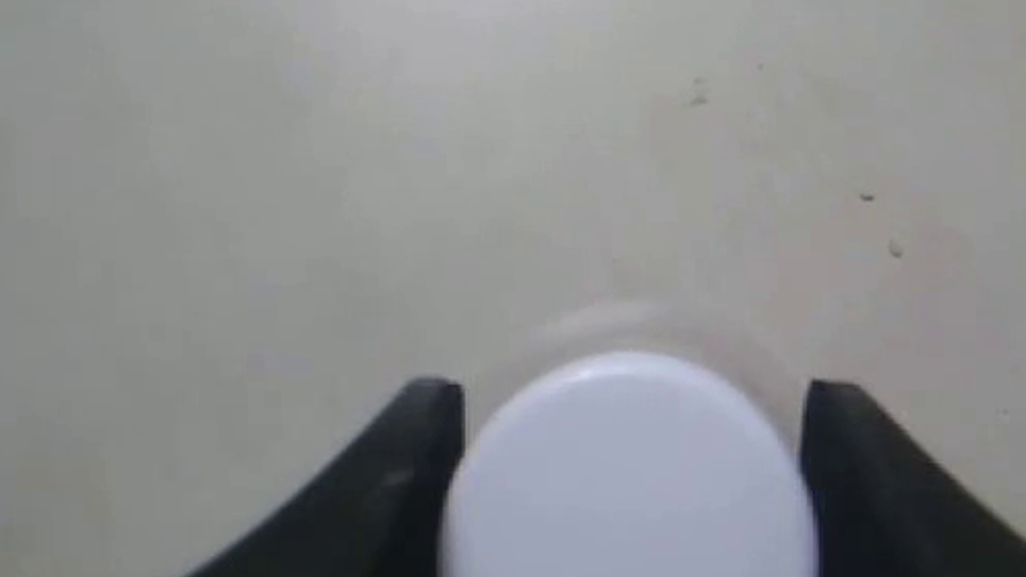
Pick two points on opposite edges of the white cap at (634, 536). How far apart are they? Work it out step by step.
Actual size: about 3.0 cm
Endpoints: (441, 536), (813, 536)
Apparent size = 813 - 441 = 372 px
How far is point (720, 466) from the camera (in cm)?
10.2
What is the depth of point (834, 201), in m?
0.262
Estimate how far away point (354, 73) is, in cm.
27.2
